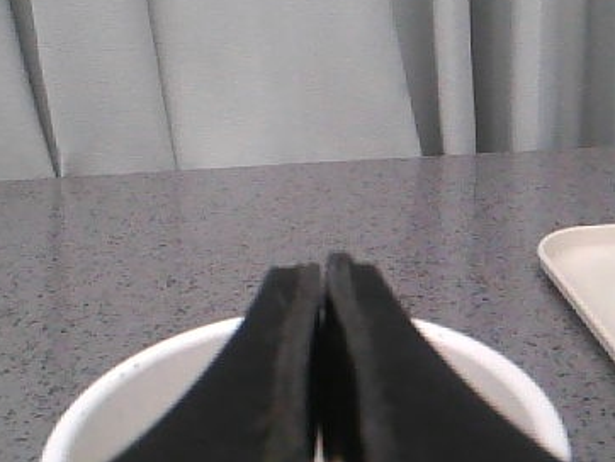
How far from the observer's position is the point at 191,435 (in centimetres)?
7.6

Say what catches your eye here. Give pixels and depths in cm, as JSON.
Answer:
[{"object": "mug", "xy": [124, 411], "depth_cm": 18.4}]

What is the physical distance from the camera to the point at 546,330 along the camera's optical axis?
1.214ft

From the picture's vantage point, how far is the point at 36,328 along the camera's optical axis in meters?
0.404

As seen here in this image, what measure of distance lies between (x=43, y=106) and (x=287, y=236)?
24.6 cm

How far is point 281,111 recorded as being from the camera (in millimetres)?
627

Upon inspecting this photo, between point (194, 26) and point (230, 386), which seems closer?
point (230, 386)

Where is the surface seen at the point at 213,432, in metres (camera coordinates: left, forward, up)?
(0.008, 0.077, -0.018)

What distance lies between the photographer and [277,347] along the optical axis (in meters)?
0.095

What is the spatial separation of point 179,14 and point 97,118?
0.098 metres

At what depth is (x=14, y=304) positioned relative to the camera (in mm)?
433

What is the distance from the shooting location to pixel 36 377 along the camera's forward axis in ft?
1.187

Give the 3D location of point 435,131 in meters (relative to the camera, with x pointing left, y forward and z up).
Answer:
(-0.101, 0.651, 0.078)

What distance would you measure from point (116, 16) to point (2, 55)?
0.088 m

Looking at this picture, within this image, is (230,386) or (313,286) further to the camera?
(313,286)

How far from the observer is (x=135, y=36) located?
59.4cm

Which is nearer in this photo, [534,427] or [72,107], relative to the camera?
[534,427]

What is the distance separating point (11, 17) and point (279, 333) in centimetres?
56.3
